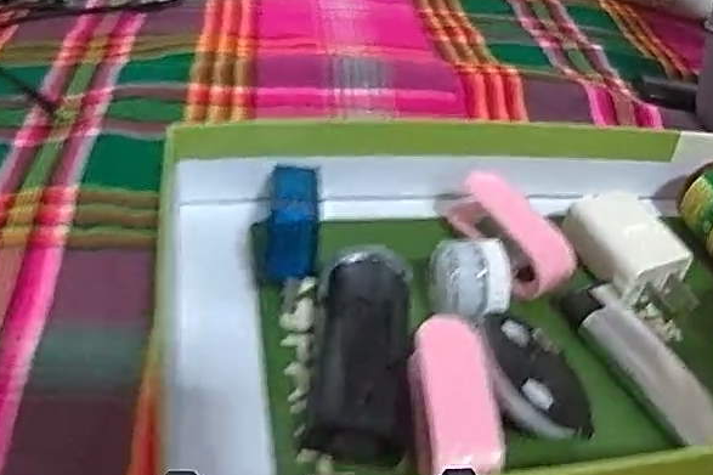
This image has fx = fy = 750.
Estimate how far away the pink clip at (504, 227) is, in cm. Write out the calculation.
Real size ~ 4.6 cm
Edges: (465, 185), (560, 286)
Apparent size = sqrt((560 - 465)**2 + (286 - 185)**2) = 139 px
Distance = focal length * real size / apparent size = 750 * 4.6 / 139 = 24.8 cm
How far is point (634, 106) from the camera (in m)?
0.351
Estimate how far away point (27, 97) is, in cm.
32.7
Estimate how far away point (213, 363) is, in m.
0.219
